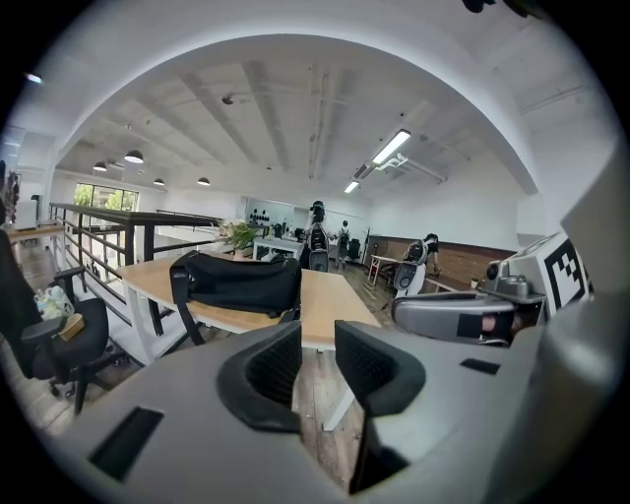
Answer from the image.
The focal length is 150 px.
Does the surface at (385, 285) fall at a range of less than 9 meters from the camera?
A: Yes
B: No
A
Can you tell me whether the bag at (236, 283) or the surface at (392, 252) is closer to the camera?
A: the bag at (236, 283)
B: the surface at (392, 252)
A
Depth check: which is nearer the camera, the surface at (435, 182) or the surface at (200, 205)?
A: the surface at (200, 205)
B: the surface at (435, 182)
B
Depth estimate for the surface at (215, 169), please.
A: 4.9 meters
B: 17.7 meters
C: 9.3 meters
A
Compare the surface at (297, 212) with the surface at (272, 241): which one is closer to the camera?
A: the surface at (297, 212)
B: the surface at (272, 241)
B
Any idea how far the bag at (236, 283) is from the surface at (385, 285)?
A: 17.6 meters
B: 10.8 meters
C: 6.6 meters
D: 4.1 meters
D
